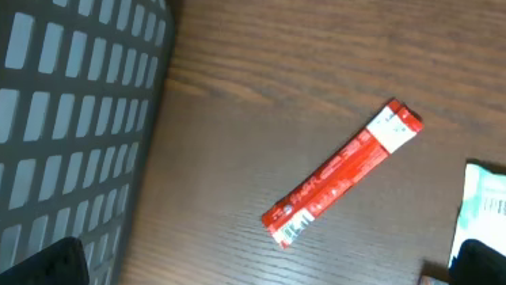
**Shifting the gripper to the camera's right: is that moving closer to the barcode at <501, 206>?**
yes

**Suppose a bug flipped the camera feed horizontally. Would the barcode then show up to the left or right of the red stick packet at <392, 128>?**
left

